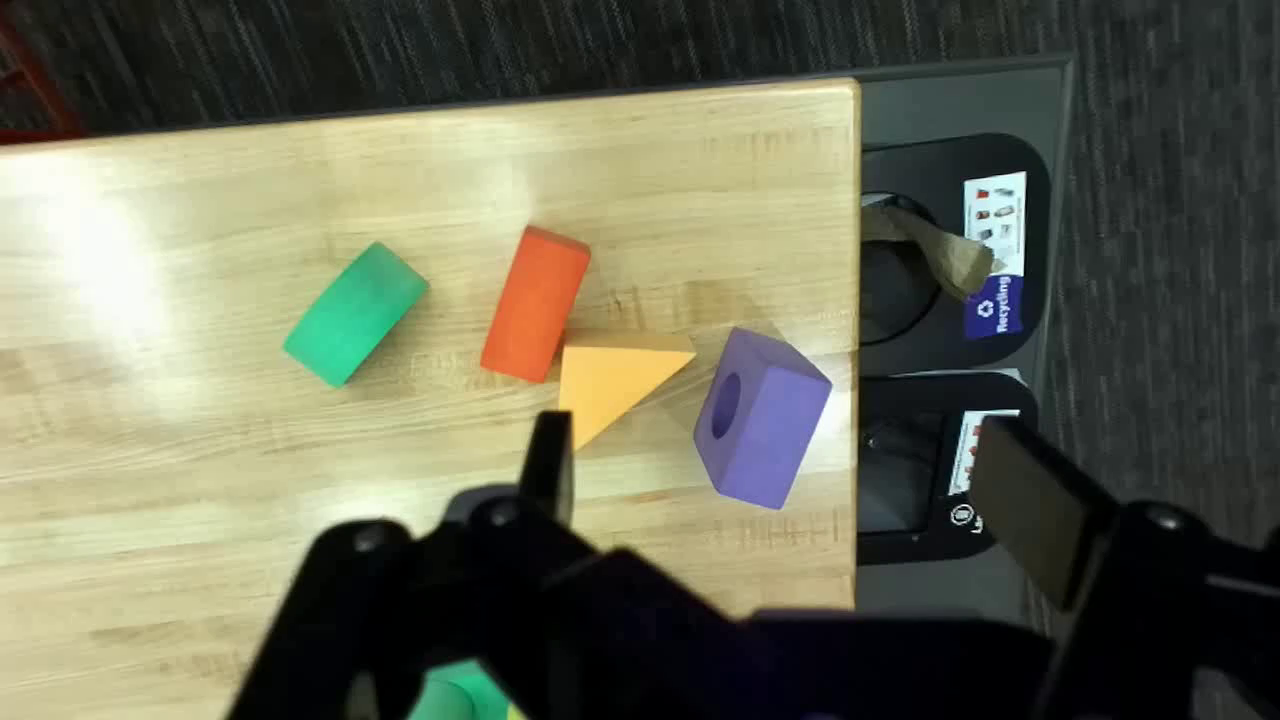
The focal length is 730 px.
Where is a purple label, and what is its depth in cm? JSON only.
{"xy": [993, 308], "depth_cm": 95.3}
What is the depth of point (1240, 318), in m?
1.589
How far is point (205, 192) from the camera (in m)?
0.391
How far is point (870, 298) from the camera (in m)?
1.050
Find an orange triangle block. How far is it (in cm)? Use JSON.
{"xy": [615, 366], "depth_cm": 40.0}
